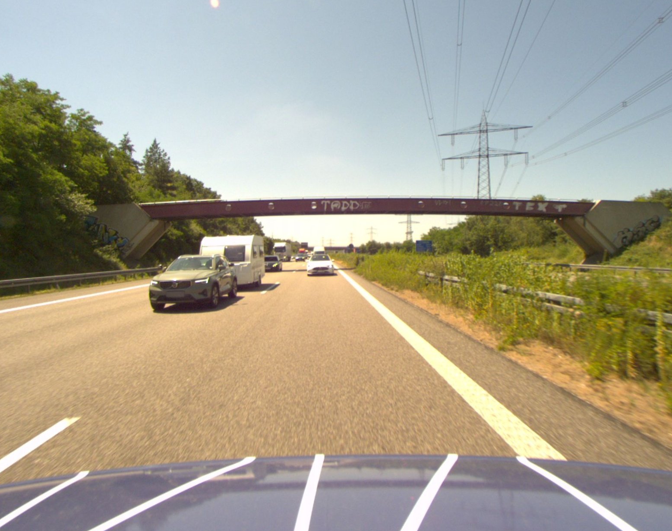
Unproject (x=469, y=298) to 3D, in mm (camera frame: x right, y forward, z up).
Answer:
(3334, 10056, -834)

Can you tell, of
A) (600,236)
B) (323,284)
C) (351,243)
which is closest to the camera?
(323,284)

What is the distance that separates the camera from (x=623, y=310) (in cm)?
533

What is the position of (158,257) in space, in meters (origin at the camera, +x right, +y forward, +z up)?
(-20.02, 43.31, 0.96)

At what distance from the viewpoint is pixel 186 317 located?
1055 cm

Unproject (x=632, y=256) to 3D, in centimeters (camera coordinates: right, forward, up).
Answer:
(2546, 3492, 82)

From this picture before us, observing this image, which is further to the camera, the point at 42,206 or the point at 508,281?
the point at 42,206

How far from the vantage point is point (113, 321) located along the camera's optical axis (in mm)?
10255

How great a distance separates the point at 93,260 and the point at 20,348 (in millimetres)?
26939

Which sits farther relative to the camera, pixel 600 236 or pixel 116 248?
pixel 600 236

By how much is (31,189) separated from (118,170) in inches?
715

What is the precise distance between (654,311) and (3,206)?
27.3 metres

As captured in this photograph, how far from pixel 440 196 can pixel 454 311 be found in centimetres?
2912

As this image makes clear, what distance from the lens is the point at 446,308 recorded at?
10896 mm

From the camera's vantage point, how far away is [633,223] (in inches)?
1474

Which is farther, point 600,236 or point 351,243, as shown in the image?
point 351,243

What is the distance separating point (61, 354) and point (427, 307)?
864 cm

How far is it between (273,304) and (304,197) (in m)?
25.0

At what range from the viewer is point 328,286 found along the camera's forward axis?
1938cm

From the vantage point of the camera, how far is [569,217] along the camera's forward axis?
39.9 m

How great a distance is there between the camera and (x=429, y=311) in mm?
10629

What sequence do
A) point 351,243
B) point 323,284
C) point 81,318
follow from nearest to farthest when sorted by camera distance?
point 81,318 < point 323,284 < point 351,243

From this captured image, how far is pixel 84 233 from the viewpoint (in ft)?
113
